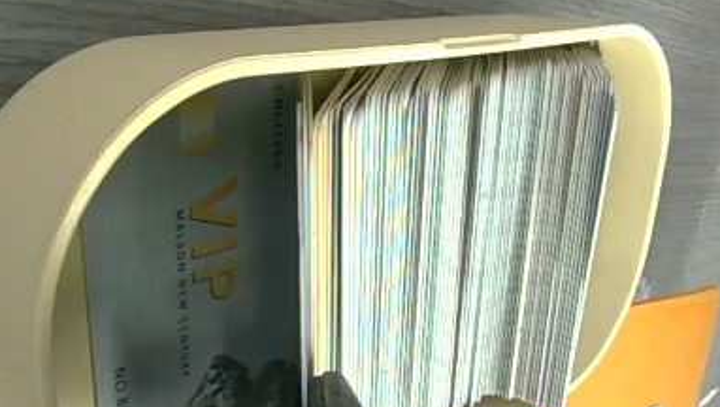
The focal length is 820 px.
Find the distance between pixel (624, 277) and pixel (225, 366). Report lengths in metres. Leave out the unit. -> 0.128
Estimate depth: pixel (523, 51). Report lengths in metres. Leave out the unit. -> 0.183
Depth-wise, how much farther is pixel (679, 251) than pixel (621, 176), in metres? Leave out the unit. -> 0.150
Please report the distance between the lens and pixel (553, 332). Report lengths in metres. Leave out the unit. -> 0.204
